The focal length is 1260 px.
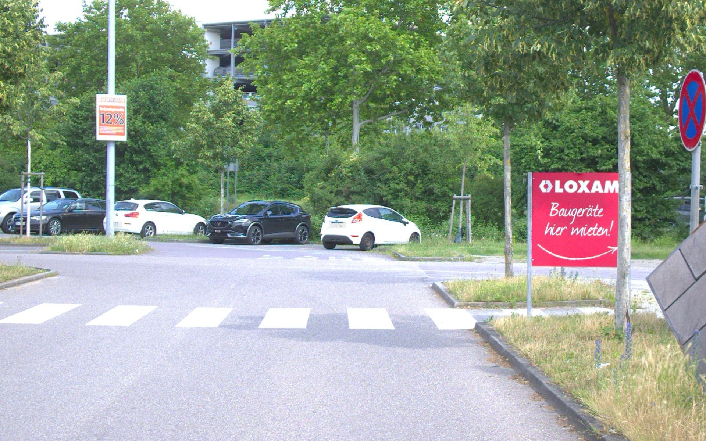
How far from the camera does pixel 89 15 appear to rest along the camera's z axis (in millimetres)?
65394

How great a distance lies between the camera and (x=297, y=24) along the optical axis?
5981 cm

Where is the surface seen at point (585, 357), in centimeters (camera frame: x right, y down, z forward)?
(199, 119, 1067)

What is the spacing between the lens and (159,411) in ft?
28.9

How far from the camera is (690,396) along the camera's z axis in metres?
7.78

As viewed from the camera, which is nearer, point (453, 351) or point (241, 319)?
point (453, 351)

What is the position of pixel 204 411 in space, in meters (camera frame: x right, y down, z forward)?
(-1.02, 1.35, 8.78)

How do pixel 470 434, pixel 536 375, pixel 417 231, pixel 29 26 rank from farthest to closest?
pixel 417 231, pixel 29 26, pixel 536 375, pixel 470 434

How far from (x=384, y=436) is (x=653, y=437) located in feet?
5.75

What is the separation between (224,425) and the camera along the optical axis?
26.9 feet

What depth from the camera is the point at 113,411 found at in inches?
344

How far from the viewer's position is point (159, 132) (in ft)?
185

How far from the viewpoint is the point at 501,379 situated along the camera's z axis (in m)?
10.5

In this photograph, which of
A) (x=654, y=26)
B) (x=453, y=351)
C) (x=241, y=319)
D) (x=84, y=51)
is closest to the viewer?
(x=654, y=26)

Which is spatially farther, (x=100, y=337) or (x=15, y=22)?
(x=15, y=22)

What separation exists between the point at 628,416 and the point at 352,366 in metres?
3.84

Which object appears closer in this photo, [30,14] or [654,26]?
[654,26]

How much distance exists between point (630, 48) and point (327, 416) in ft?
14.8

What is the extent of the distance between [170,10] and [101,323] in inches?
2197

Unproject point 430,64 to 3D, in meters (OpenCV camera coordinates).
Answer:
(3.53, -6.68, 55.90)

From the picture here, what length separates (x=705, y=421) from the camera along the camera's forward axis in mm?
7033

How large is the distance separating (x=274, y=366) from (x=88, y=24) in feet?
187

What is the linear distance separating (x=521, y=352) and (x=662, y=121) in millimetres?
32904
